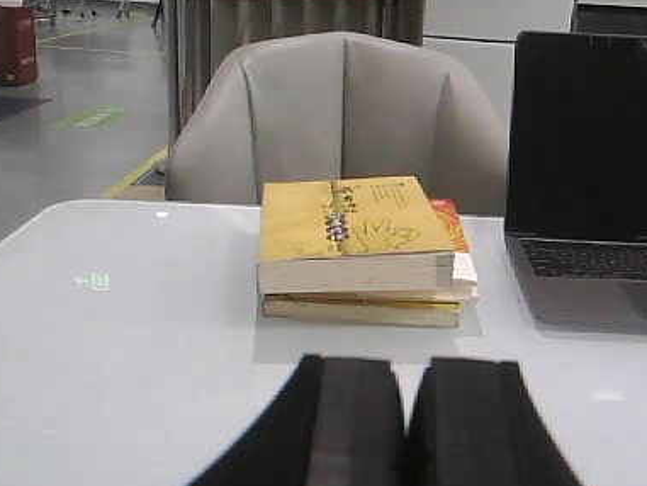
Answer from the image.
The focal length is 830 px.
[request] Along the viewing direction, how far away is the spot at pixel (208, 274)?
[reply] 745 mm.
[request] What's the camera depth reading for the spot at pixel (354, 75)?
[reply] 1227 mm.
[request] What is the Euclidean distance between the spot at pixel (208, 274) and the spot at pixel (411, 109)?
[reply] 556 mm.
